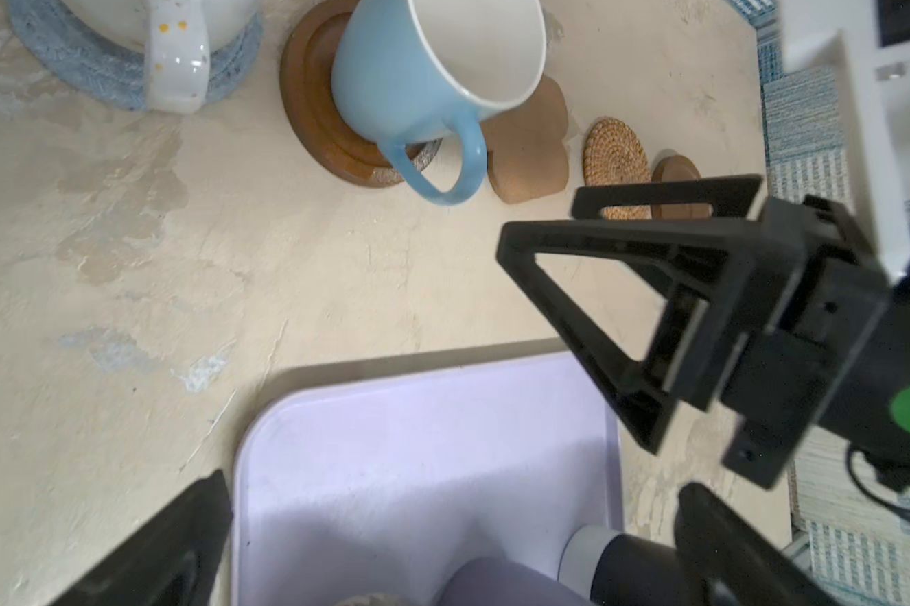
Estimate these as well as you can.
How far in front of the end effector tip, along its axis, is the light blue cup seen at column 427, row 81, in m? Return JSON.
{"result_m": 0.143}
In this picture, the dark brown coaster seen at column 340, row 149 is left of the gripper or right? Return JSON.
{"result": "left"}
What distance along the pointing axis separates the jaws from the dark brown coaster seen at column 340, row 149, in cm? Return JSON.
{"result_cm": 20.3}
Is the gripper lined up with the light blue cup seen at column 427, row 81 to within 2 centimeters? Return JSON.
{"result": false}
